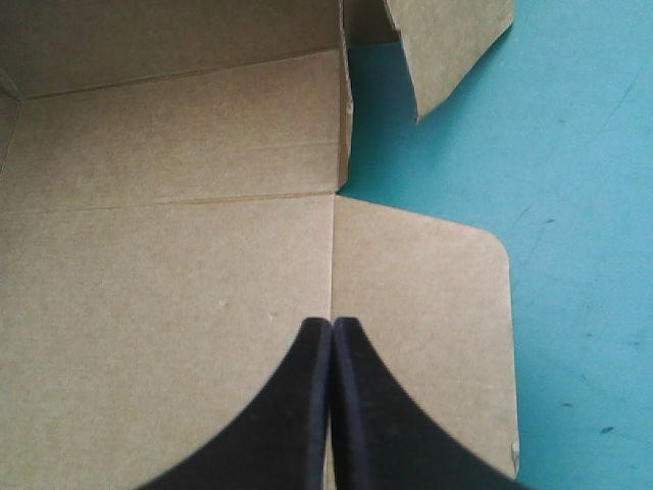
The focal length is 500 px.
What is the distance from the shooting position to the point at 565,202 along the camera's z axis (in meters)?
0.265

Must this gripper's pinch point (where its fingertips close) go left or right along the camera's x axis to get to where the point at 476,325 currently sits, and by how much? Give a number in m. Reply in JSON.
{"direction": "right", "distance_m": 0.077}

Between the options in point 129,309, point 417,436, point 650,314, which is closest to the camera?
point 417,436

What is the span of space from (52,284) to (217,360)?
144 millimetres

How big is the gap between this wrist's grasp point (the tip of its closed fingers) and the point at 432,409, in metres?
0.158

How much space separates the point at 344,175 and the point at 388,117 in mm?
47

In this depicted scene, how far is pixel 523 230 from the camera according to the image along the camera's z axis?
0.880ft

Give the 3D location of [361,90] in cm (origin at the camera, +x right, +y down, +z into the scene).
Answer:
(2.3, -8.3, 31.9)

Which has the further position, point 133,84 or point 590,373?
point 133,84

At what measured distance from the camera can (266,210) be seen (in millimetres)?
318

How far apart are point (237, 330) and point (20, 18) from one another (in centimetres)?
26.1

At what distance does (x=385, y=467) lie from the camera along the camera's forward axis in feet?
0.210

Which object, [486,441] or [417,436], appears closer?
[417,436]

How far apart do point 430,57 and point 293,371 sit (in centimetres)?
19.7

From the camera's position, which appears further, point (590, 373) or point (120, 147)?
point (120, 147)

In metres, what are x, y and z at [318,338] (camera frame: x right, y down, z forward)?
(-0.001, 0.024, 0.105)

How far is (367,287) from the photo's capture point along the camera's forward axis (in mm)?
286

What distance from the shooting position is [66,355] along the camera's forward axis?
13.12 inches

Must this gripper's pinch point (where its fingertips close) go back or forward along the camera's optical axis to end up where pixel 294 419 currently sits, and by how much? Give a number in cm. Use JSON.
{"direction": "back", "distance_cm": 4.6}

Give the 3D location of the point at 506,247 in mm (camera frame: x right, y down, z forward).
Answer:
(96, 14, 269)

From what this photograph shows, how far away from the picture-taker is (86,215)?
0.364 meters

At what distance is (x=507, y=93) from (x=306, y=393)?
25.1 cm

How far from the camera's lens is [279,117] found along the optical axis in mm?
334

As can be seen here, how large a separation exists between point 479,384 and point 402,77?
7.19 inches

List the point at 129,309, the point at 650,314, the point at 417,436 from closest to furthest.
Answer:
the point at 417,436
the point at 650,314
the point at 129,309

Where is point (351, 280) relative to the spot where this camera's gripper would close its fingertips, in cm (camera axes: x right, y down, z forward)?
(1.4, 0.2, 16.7)

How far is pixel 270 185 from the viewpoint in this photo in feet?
1.058
